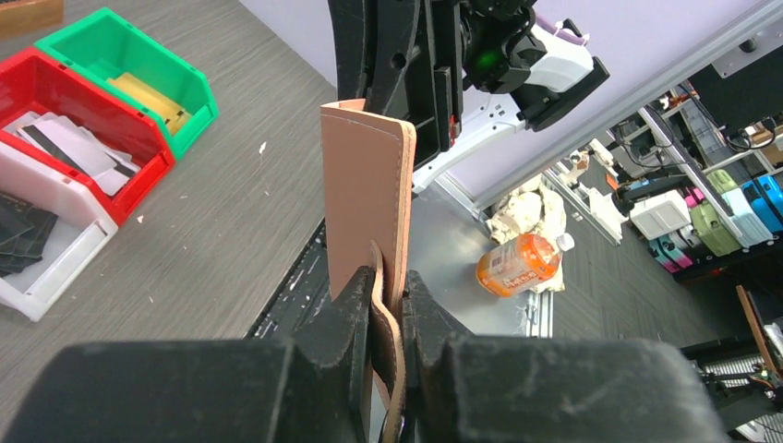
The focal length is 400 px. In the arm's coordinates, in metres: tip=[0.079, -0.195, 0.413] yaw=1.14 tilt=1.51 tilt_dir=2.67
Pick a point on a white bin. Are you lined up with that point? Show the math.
White bin: at (33, 288)
Spot straight below the gripper: (160, 423)
Gap right in the picture ≈ -0.147 m
Gap up in the picture ≈ 0.092 m
Picture right, in the arm's axes = (cos(yaw), sin(yaw)) = (cos(1.14), sin(1.14)) = (0.418, 0.909)
Picture up, in the arm's axes = (-sin(yaw), cos(yaw)) = (-0.909, 0.418)
Move = gap right × picture right + gap up × picture up = -0.147 × (0.418, 0.909) + 0.092 × (-0.909, 0.418) = (-0.145, -0.095) m
Target = tip + move = (0.079, -0.195) + (-0.145, -0.095) = (-0.066, -0.290) m
Length of the move = √((-0.145)² + (-0.095)²) = 0.173 m
Lined up (within 0.02 m)? 0.173 ≥ 0.02, so no
